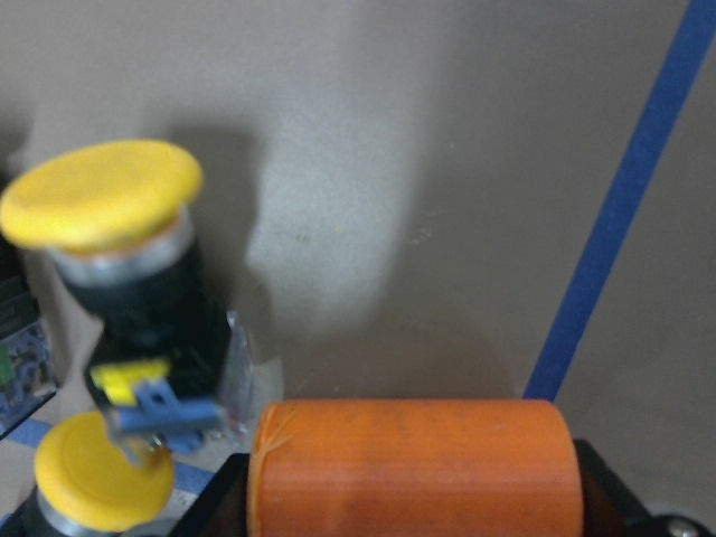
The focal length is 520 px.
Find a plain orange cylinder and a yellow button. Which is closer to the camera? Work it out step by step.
Plain orange cylinder: at (341, 469), depth ≈ 11.0 cm
Yellow button: at (87, 481), depth ≈ 14.0 cm
Depths: 11.0 < 14.0
Answer: plain orange cylinder
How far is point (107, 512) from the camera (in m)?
0.139
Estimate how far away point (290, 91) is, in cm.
14.3
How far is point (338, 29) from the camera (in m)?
0.139
